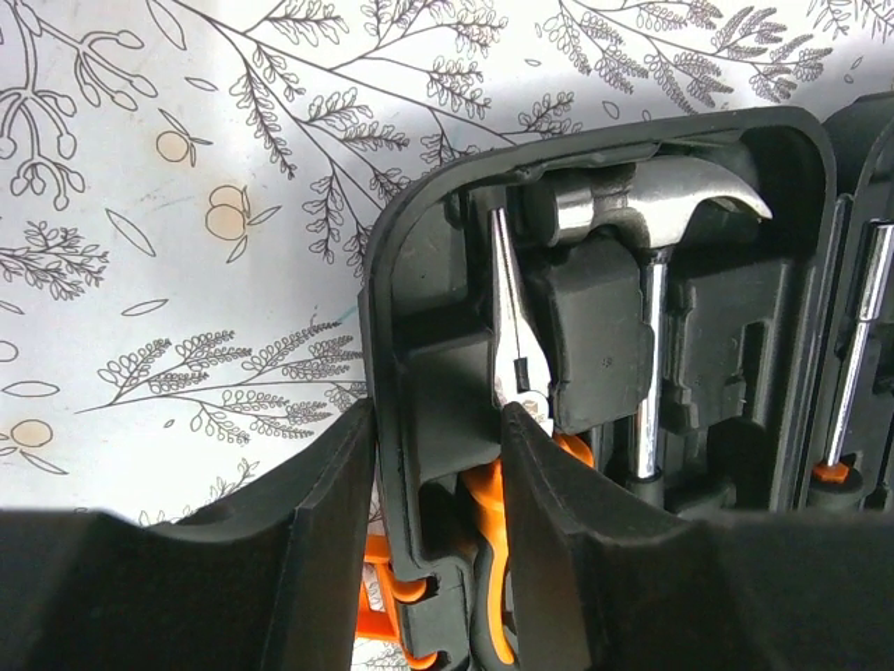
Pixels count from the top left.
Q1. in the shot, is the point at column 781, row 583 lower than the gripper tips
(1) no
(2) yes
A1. (2)

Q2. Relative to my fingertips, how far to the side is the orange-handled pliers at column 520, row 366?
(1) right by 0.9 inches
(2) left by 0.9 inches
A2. (1)

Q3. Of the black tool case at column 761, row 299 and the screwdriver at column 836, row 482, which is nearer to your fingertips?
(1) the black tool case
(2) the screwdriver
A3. (1)

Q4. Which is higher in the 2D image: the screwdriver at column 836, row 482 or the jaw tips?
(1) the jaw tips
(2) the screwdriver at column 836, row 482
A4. (1)

